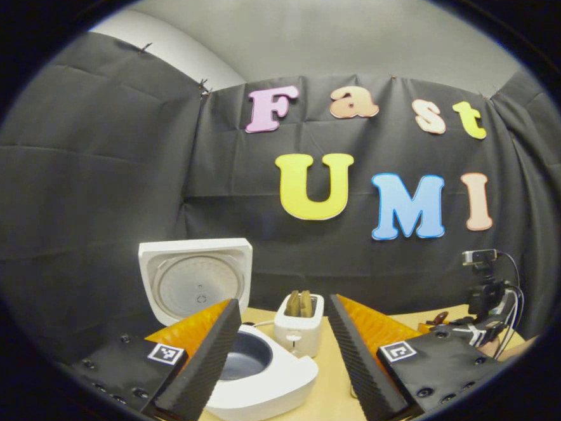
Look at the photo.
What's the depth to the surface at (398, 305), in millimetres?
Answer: 733 millimetres, roughly.
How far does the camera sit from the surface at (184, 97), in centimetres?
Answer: It's about 97.6 centimetres away.
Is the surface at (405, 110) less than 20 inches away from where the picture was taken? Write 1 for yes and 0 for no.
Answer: 0
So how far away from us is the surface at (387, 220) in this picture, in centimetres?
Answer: That's 77.8 centimetres.
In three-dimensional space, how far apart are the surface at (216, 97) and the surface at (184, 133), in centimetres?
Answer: About 36.8 centimetres, straight-line.
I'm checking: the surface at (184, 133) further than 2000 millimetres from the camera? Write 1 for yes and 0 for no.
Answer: 0
